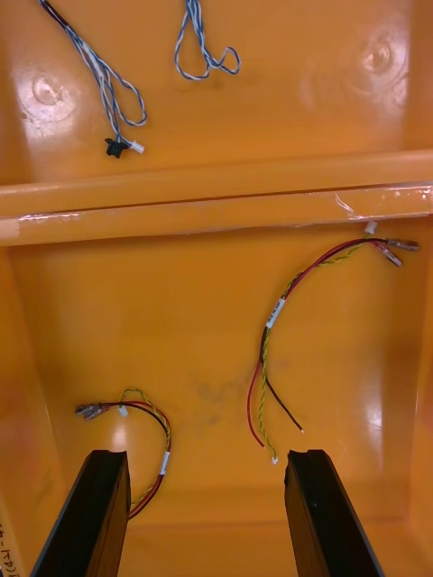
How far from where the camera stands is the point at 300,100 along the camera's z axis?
224 mm

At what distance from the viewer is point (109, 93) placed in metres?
0.224

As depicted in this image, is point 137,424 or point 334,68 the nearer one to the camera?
point 334,68

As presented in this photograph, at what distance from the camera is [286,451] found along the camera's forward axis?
296mm

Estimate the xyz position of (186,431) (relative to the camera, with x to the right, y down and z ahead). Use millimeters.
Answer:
(-18, 118, 292)

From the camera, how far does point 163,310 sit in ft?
0.867

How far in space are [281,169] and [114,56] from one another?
0.442 ft

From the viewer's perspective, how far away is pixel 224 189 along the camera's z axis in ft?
0.589

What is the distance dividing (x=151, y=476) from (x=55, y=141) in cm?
27.5

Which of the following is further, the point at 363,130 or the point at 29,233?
the point at 363,130

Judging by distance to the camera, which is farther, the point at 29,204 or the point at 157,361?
the point at 157,361

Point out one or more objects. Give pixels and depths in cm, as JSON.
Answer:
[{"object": "yellow bin", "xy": [216, 203], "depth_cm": 18.1}]

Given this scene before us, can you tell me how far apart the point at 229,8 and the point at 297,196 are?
0.424ft

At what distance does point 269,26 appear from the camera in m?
0.213

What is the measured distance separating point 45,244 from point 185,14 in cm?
17.3

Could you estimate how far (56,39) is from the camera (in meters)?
0.217

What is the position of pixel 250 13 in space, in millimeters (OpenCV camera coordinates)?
(25, -165, 211)

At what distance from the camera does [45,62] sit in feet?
0.726
